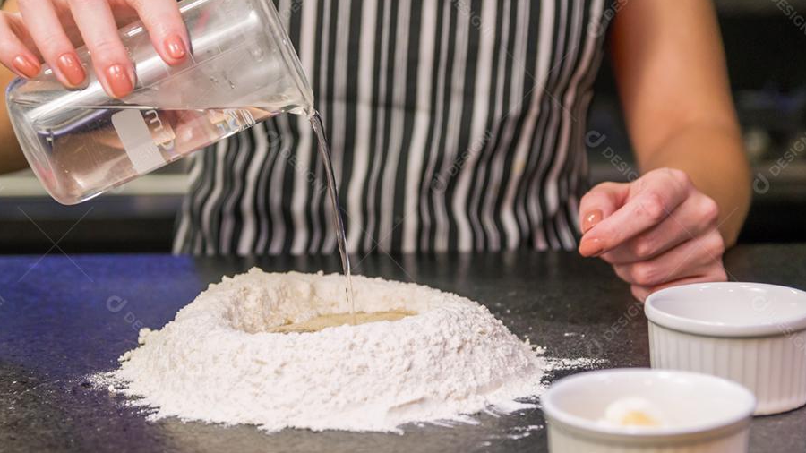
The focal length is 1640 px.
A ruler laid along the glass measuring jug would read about 150 mm.
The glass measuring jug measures 73 mm across.
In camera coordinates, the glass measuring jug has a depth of 857 mm.
